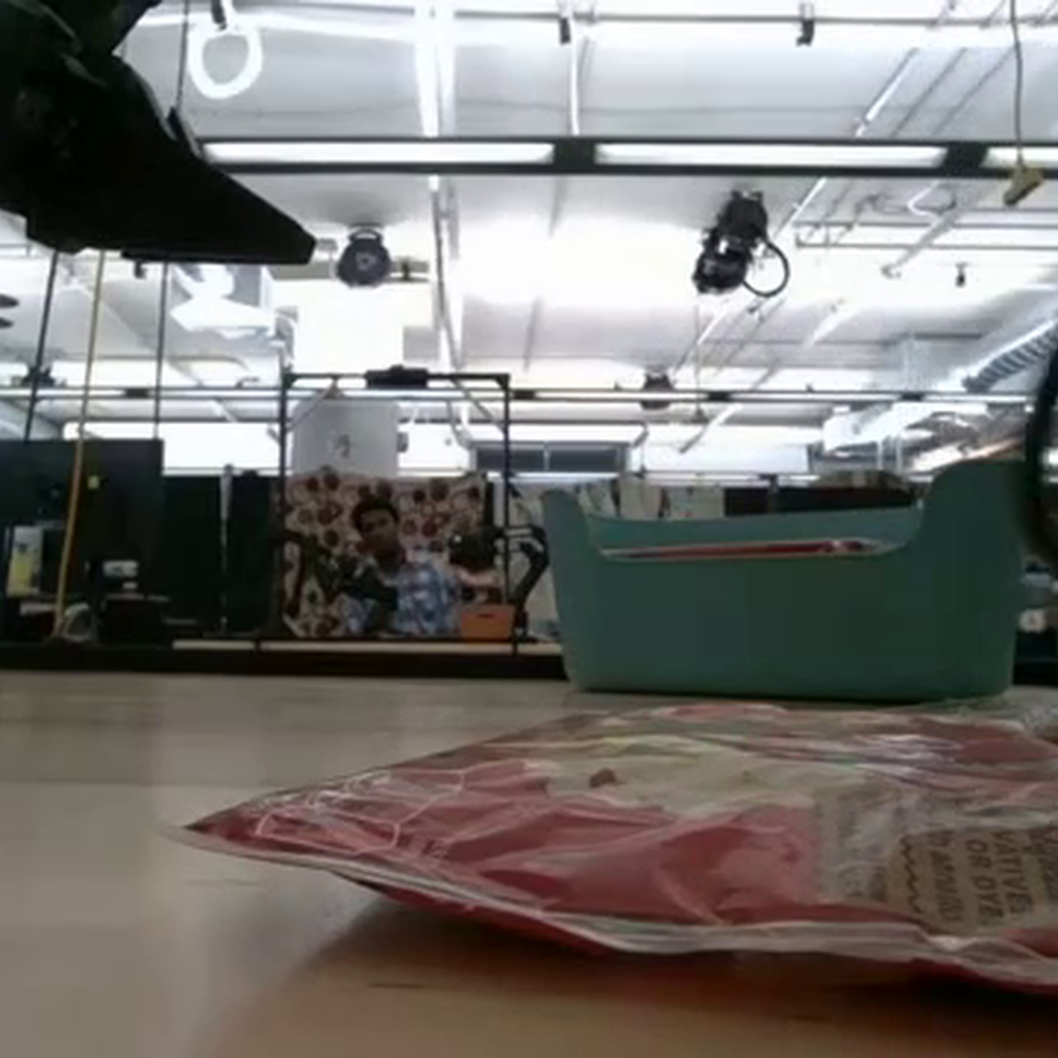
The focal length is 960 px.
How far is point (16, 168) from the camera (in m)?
0.324
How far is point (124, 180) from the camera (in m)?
0.326
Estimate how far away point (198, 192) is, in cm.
32.9
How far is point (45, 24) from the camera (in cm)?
25.8
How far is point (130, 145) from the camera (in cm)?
32.3
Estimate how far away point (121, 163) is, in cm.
32.4
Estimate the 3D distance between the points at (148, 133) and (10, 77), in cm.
6.4
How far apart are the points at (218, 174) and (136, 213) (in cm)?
3.1
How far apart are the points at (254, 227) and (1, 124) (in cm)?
9.3
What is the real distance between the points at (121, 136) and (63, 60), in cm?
2.7
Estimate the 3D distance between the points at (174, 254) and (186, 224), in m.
0.045
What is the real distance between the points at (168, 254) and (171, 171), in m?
0.048
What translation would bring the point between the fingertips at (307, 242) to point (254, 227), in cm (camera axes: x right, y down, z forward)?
-1.5, 0.1, -2.1
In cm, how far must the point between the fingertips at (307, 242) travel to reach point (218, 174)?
4.1
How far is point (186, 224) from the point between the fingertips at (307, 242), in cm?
4.6
